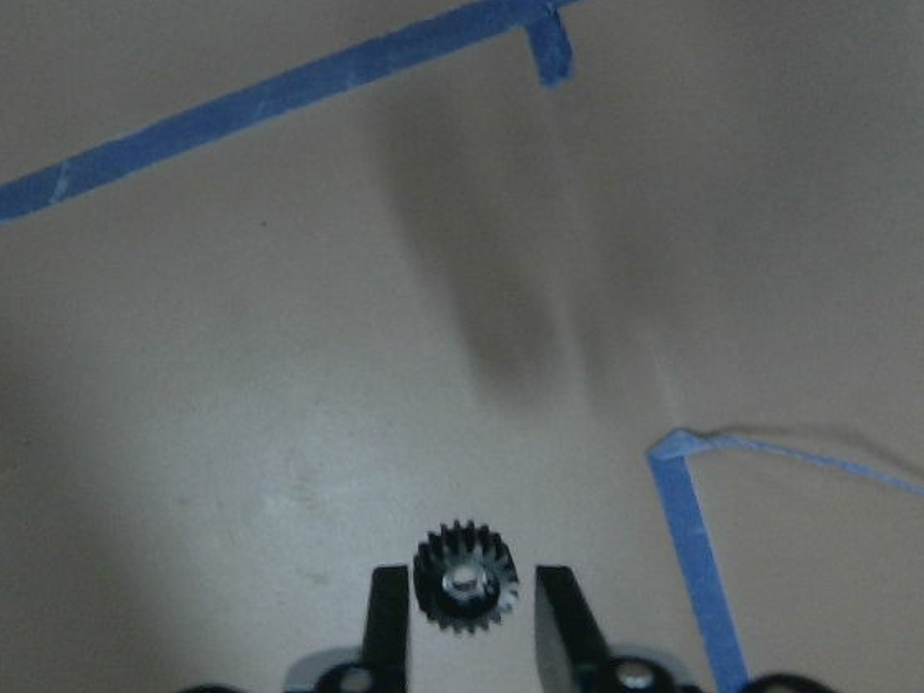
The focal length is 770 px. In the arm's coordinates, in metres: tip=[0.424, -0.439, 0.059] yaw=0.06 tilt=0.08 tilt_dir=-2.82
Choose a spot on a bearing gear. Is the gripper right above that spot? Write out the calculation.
Bearing gear: pixel (462, 573)
Spot straight below the gripper: (472, 571)
Gap right in the image: about -0.002 m
Gap up in the image: about -0.001 m
Image right, in the arm's axes = (cos(yaw), sin(yaw)) = (cos(0.06), sin(0.06)) = (0.998, 0.060)
Image up, in the arm's axes = (-sin(yaw), cos(yaw)) = (-0.060, 0.998)
Move = gap right * image right + gap up * image up = -0.002 * (0.998, 0.060) + (-0.001) * (-0.060, 0.998) = (-0.002, -0.001) m
New position = tip + move = (0.424, -0.439) + (-0.002, -0.001) = (0.422, -0.440) m
Length of the move = sqrt((-0.002)^2 + (-0.001)^2) = 0.002 m
Lined up (within 0.02 m)? 0.002 < 0.02, so yes
